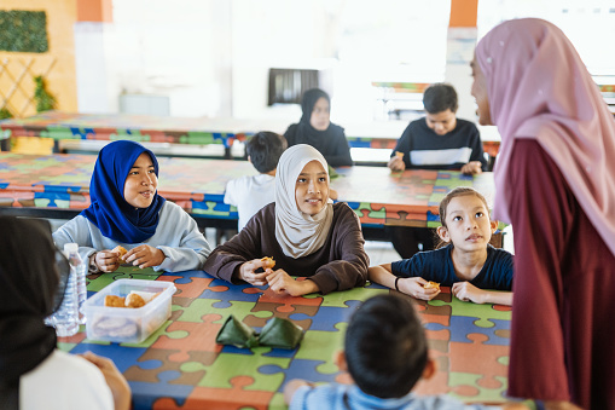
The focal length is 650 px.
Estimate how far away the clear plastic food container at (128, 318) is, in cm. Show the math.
Opposite edges: (82, 310), (171, 310)
Physical size ≈ 23.9 cm
Size in the image = 171 - 82 = 89 px
Depth = focal length * physical size / size in the image = 650 * 23.9 / 89 = 174.6 cm
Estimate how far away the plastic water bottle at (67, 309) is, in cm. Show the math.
Opposite edges: (70, 265), (72, 335)
Physical size ≈ 19.6 cm
Size in the image = sqrt((72 - 70)^2 + (335 - 265)^2) = 70 px
Depth = focal length * physical size / size in the image = 650 * 19.6 / 70 = 182.0 cm
